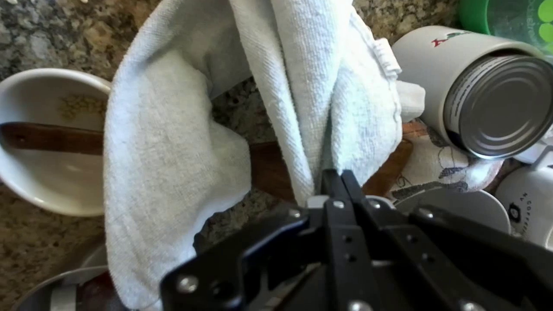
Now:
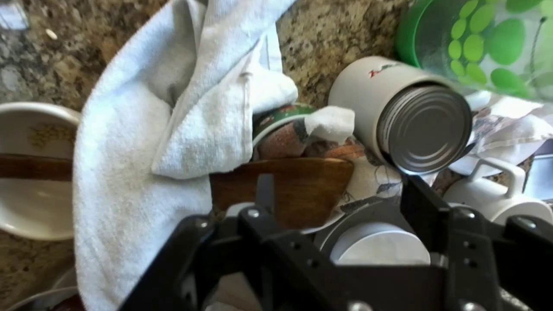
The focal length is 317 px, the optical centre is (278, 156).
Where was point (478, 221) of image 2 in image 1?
on the gripper
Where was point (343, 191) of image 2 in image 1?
[398, 175]
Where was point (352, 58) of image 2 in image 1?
[407, 28]
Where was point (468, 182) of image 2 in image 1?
[531, 171]
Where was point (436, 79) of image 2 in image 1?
[520, 46]
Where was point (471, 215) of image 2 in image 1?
on the gripper
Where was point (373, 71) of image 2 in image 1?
[437, 40]
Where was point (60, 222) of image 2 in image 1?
[90, 197]
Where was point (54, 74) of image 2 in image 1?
[84, 42]
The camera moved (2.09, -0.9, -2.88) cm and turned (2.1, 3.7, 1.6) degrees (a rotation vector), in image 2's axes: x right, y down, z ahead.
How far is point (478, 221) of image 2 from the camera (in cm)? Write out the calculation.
Match in image 1: it moves with the camera, so can't triangulate
Depth by eye ~ 11.6 cm
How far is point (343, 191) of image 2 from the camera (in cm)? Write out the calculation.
Match in image 1: (398, 175)
Lens distortion: small
Corrected for the turn = (398, 175) rotated by (-2.1, -3.7, -1.6) degrees = (376, 183)
Shift in x = 376 - 343 = 33 px
Pixels from centre = 376 - 278 = 98 px
Depth = (focal length * move right - pixels from centre * move ahead) / shift = (317 * 2.09 - 98 * (-2.88)) / 33 = (662.53 - (-282.24)) / 33 = 944.77 / 33 = 28.6 cm
